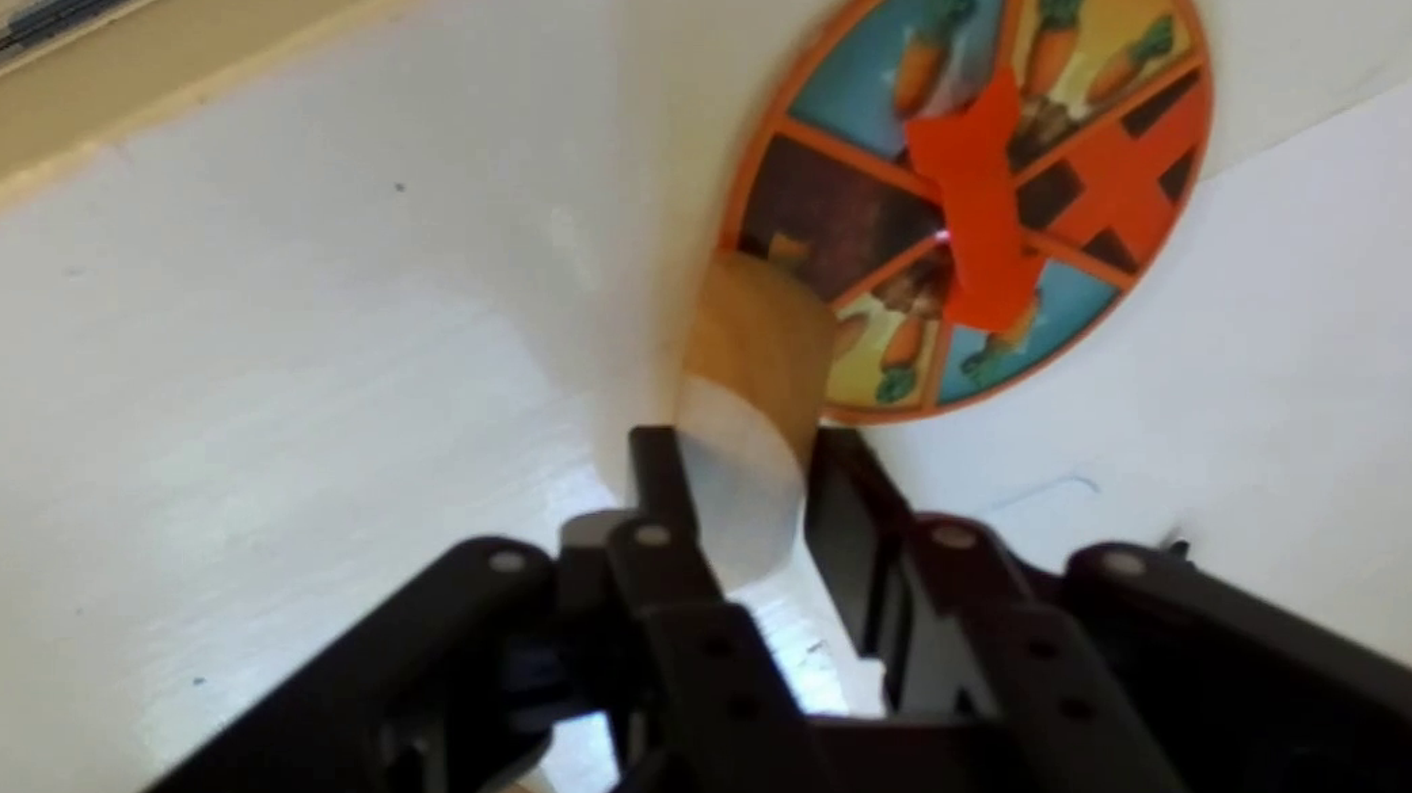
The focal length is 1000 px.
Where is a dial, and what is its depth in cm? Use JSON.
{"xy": [851, 206], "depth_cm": 17.6}
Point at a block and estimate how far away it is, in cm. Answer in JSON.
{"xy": [758, 353], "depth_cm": 16.6}
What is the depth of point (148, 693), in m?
0.19
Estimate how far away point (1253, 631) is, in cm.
10.7
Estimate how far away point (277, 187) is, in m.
0.15
